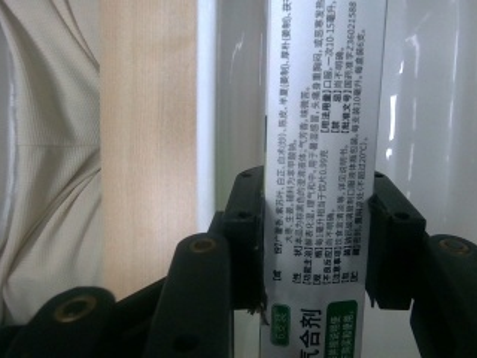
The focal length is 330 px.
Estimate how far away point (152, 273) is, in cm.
27.3
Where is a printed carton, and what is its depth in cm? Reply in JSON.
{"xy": [322, 127], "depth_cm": 8.2}
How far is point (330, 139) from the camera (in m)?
0.082
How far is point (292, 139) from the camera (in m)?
0.082
